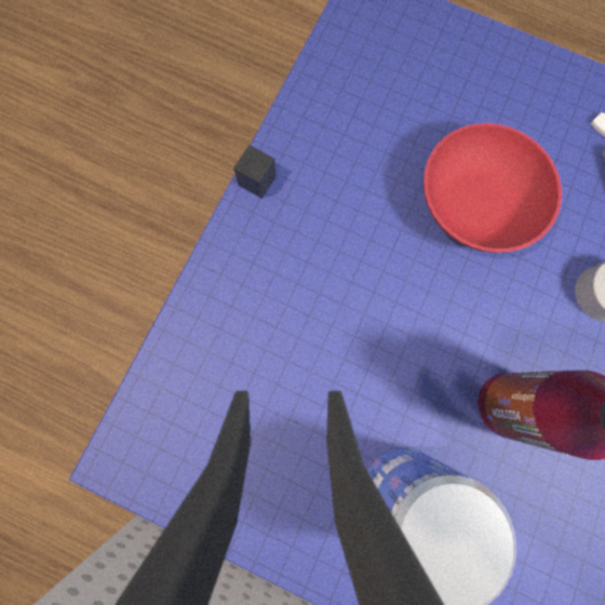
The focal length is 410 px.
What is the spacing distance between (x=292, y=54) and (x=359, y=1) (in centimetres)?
80.1

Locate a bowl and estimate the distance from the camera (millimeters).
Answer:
(492,188), 394 millimeters

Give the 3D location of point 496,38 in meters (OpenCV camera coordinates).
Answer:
(0.205, -0.279, 0.431)

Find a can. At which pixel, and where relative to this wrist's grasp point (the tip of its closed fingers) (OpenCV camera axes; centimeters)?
(448, 525), offset (8.9, 9.5, 11.6)

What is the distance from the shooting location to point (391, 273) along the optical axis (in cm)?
38.0

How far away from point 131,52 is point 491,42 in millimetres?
1055

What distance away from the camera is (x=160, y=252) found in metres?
1.023

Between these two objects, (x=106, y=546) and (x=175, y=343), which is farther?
(x=106, y=546)

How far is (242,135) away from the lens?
1.089 meters

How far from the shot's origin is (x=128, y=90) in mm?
1106

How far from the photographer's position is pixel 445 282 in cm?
37.9

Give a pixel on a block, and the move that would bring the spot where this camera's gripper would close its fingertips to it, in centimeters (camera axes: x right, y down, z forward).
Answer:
(255, 171), offset (-3.7, -15.0, 23.8)

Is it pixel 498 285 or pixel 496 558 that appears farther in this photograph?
pixel 498 285

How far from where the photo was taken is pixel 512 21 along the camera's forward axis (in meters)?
1.179

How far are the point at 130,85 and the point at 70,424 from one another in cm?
88.6

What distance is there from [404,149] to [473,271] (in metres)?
0.138

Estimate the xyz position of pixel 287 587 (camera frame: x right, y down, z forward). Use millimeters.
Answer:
(-12, 229, 328)

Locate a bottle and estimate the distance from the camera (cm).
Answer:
[548, 409], 26.2 cm

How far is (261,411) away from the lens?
1.160 feet

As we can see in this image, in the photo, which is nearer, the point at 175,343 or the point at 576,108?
the point at 175,343

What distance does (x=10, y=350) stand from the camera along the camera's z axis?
0.968m
